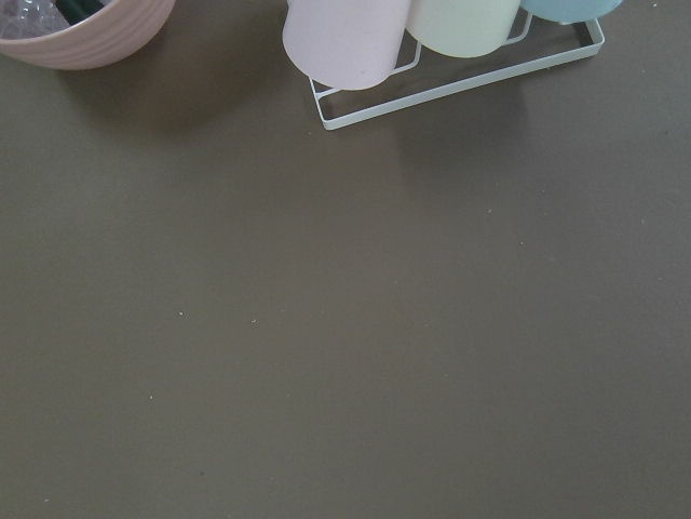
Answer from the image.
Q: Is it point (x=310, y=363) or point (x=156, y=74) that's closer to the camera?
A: Point (x=310, y=363)
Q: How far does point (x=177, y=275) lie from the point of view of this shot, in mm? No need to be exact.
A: 396 millimeters
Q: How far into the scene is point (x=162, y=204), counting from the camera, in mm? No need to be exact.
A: 409 millimeters
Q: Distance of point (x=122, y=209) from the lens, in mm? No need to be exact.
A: 411 millimeters
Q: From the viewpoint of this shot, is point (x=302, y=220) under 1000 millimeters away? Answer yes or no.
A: Yes
